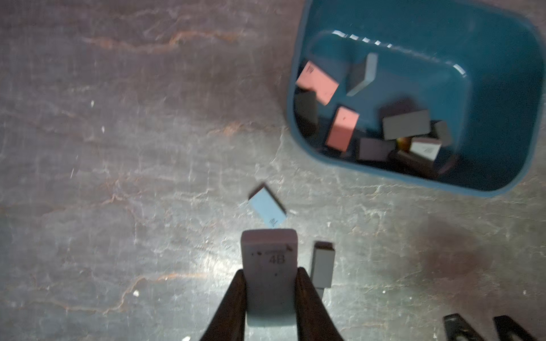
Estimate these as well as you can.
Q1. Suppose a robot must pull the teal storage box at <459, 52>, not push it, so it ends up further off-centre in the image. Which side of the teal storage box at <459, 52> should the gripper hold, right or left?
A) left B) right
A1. B

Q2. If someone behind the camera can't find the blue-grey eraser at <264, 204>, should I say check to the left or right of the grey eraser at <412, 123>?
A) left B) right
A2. A

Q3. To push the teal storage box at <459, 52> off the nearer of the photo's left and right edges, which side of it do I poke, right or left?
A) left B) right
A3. A

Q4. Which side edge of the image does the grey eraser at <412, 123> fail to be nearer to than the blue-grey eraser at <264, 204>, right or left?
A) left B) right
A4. A

